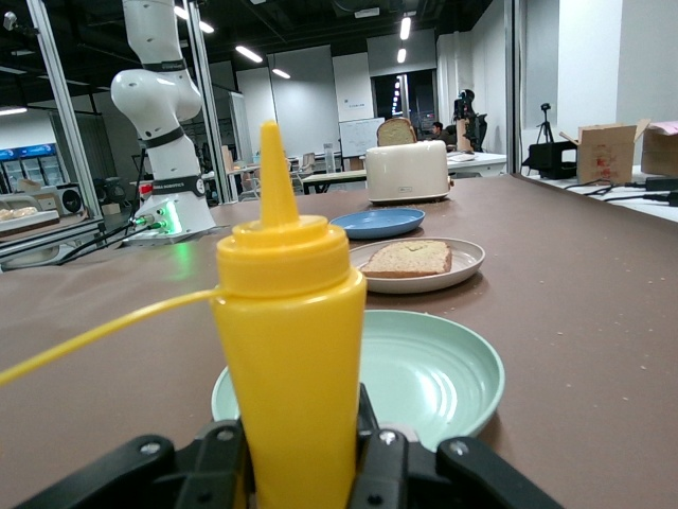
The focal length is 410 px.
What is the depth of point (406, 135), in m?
1.175
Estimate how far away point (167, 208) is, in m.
1.001
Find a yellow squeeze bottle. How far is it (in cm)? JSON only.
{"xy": [288, 313], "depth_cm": 9.3}
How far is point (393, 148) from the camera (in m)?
1.141
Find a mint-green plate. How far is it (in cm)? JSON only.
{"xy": [431, 375], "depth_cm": 30.5}
